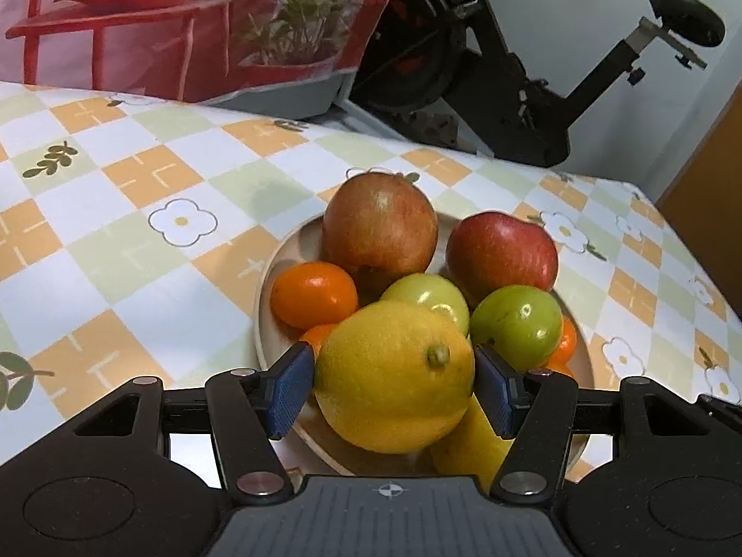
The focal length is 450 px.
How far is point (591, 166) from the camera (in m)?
1.36
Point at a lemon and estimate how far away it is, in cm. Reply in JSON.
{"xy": [394, 377], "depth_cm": 12.6}
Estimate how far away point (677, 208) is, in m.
0.74
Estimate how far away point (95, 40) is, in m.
0.55
